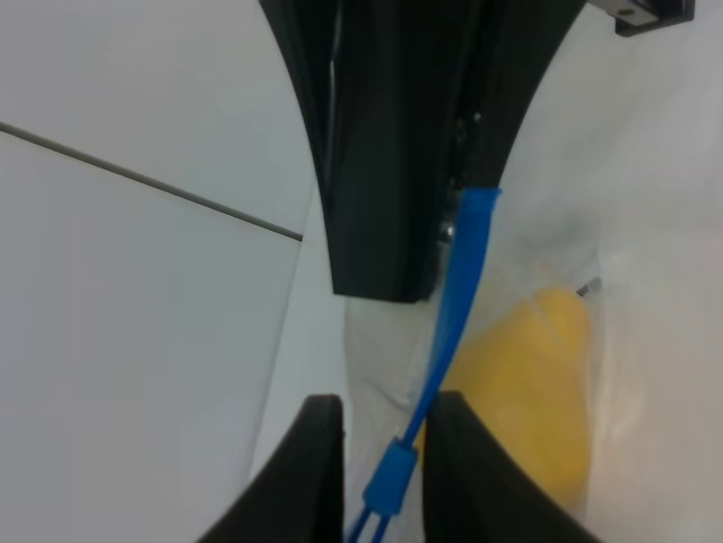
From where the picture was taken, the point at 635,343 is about 11.9 in away.
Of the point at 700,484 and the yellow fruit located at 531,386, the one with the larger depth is the yellow fruit located at 531,386.
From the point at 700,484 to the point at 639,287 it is 3.5 in.
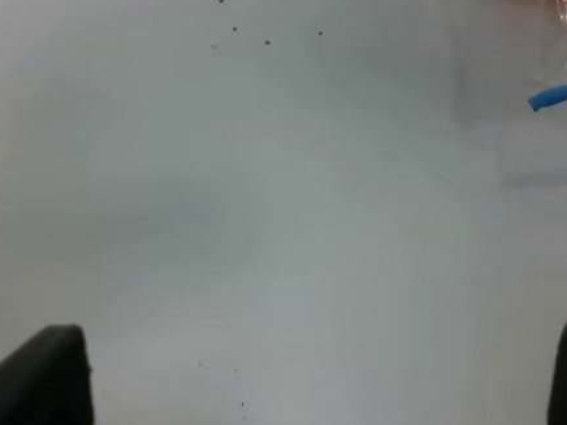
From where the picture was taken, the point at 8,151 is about 18.3 in away.
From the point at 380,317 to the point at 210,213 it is 4.4 in.
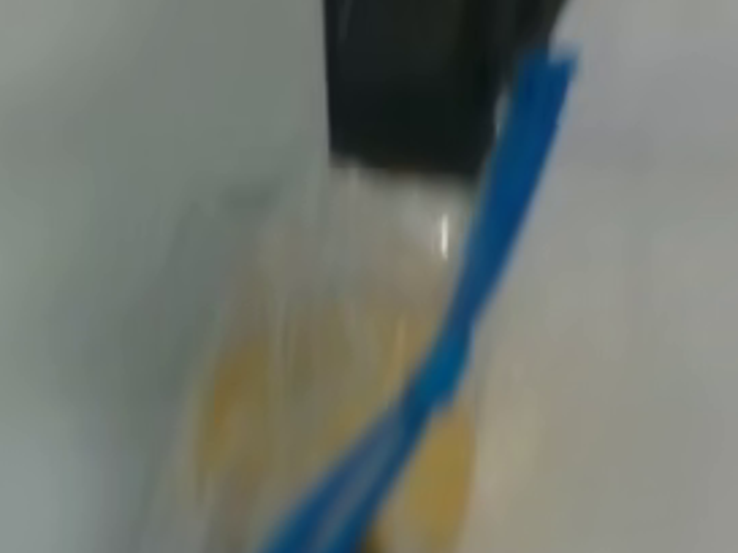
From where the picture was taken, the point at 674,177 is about 17.8 in away.
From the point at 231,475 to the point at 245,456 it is 0.3 in.
